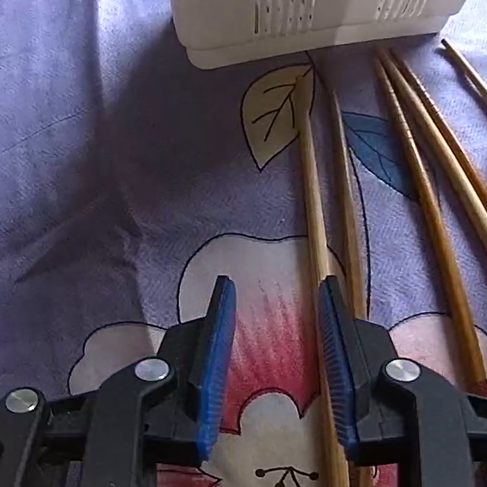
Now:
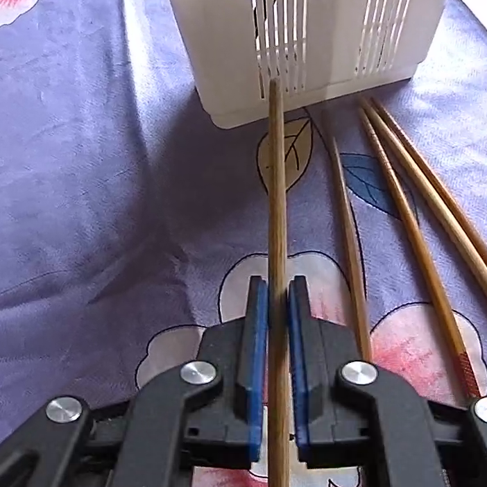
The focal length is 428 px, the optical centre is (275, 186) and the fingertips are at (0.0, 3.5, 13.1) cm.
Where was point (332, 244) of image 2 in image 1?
[330, 228]
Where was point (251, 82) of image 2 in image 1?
[244, 9]
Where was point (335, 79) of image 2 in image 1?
[350, 19]
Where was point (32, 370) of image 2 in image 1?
out of view
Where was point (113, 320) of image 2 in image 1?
[46, 304]
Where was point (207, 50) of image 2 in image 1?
out of view
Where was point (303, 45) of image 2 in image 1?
out of view
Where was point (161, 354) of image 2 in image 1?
[101, 355]
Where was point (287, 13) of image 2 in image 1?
out of view
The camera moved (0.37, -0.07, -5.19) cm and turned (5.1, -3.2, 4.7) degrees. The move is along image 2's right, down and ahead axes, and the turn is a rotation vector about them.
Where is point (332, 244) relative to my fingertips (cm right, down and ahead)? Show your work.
Same point in image 1: (330, 228)
Lens distortion: small
With the camera's turn undone = (330, 228) rotated by (-5.1, 3.2, -4.7) degrees = (360, 262)
Shift in x = 360 - 332 = 28 px
Pixels from centre = 360 - 275 = 85 px
Depth = (focal length · move right - pixels from centre · move ahead) / shift = (428 · 0.37 - 85 · (-5.19)) / 28 = (158.36 - (-441.15)) / 28 = 599.51 / 28 = 21.4 cm
Right of the camera = (x - centre x) · depth / focal length = (332 - 275) · 21.4 / 428 = 2.9 cm
Down from the camera = (y - centre y) · depth / focal length = (244 - 186) · 21.4 / 428 = 2.9 cm
Offset = (right, down, depth) - fingertips = (2.9, 2.9, 21.4) - (0.0, 3.5, 13.1) = (2.9, -0.6, 8.3) cm
Would the fingertips close on that exact spot? no
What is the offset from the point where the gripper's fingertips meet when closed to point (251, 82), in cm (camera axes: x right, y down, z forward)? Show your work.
Same point in image 1: (244, 9)
Lens distortion: too large to triangulate
Depth by eye ≈ 20.7 cm
Right of the camera = (x - centre x) · depth / focal length = (251 - 275) · 20.7 / 428 = -1.2 cm
Down from the camera = (y - centre y) · depth / focal length = (82 - 186) · 20.7 / 428 = -5.0 cm
Offset = (right, down, depth) - fingertips = (-1.2, -5.0, 20.7) - (0.0, 3.5, 13.1) = (-1.2, -8.5, 7.6) cm
Would the fingertips close on that exact spot? no
